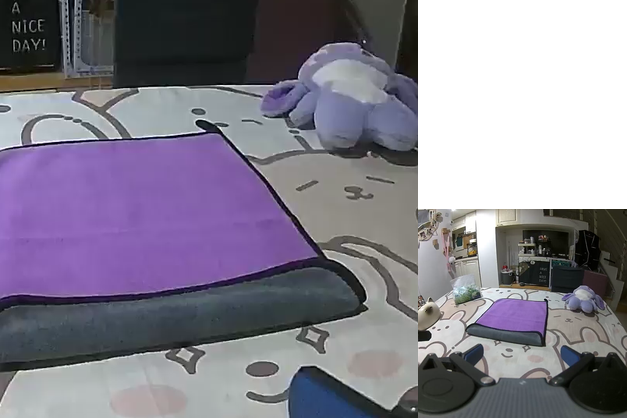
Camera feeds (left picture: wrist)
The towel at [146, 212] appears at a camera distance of 53.8 cm.
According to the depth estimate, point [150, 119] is 73.1 cm from the camera.
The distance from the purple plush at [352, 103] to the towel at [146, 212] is 31.4 cm.
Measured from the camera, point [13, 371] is 36.1 cm away.
